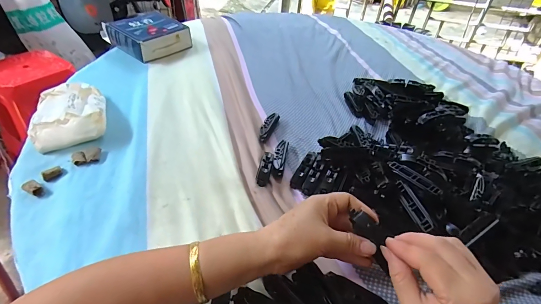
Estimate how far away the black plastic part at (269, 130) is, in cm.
53.5
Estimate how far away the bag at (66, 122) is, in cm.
50.2
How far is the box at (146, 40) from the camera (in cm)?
73.6
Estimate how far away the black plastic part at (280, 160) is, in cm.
48.0
